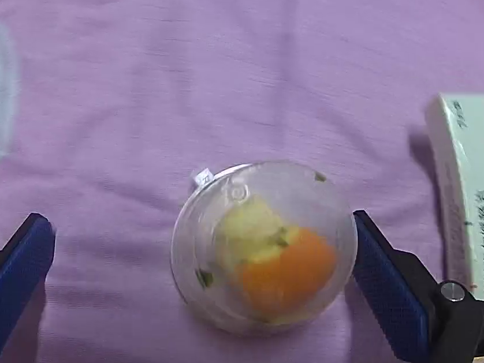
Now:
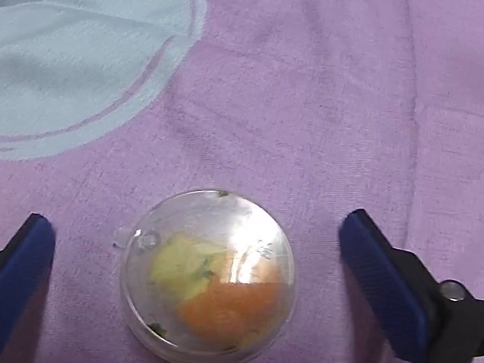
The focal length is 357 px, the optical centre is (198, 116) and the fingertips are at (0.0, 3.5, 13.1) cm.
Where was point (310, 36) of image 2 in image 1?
[126, 143]
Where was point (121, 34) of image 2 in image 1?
out of view
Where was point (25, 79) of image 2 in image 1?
out of view
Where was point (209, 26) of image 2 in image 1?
[14, 135]
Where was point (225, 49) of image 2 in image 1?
[25, 167]
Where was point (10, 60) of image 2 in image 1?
out of view
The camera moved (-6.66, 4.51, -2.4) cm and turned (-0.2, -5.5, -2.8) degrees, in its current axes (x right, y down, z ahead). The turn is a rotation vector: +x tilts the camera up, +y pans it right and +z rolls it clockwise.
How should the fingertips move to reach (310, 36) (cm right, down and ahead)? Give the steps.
Same point in image 1: (126, 143)
Lens distortion: small
With the camera's turn undone = (126, 143) rotated by (0.2, 5.5, 2.8) degrees = (160, 139)
Disparity in x = 160 - 310 = -150 px
Pixels from centre = 160 - 198 = -38 px
Depth = (focal length × move right - pixels from centre × move ahead) / disparity = (357 × (-6.66) - (-38) × (-2.4)) / (-150) = (-2377.62 - 91.2) / (-150) = -2468.82 / (-150) = 16.5 cm
Right of the camera ≈ 5.5 cm
Down from the camera ≈ -3.9 cm
Offset = (right, down, depth) - fingertips = (5.5, -3.9, 16.5) - (0.0, 3.5, 13.1) = (5.5, -7.4, 3.4) cm
Between the fingers? no
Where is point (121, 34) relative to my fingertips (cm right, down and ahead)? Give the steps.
Same point in image 1: out of view, so can't triangulate
Depth ≈ 15.6 cm
Right of the camera ≈ -3.5 cm
Down from the camera ≈ -3.7 cm
Offset = (right, down, depth) - fingertips = (-3.5, -3.7, 15.6) - (0.0, 3.5, 13.1) = (-3.5, -7.2, 2.5) cm
Between the fingers? no
